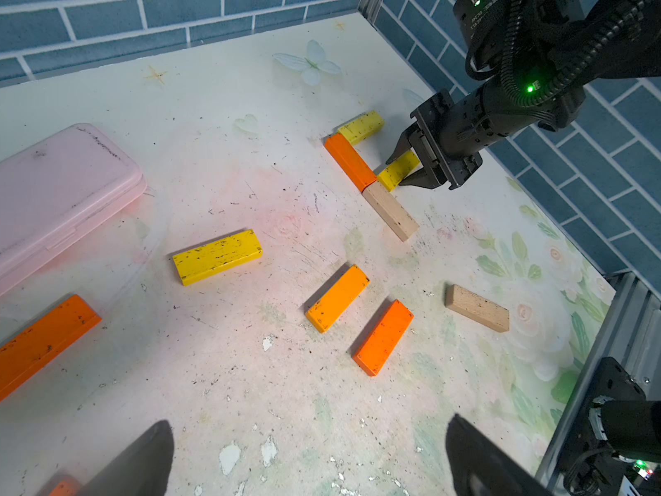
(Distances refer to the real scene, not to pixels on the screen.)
Straight-line distance, the spot at (145,346) to the spot at (375,279): 10.3 in.
The distance between the lens and the spot at (214,182) is 13.1 in.
In camera coordinates, the spot at (120,46) has a depth of 14.7 in.
The spot at (398,47) lies at roughly 25.1 in from the camera.
Comparing the spot at (375,279) and the spot at (145,346), the smaller distance from the camera belongs to the spot at (145,346).
The scene depth at the spot at (326,351) is 11.8 in.
